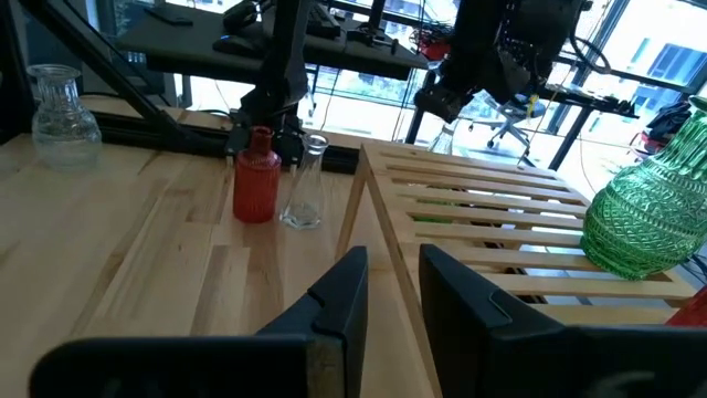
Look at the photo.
remaining fingertip advance to the red vase near [259, 161] = 13.9 in
the green vase near [646, 213] sideways correction = right by 7.6 in
gripper advance needed to reach the green vase near [646, 213] = 5.4 in
sideways move to the red vase near [259, 161] = left by 5.6 in
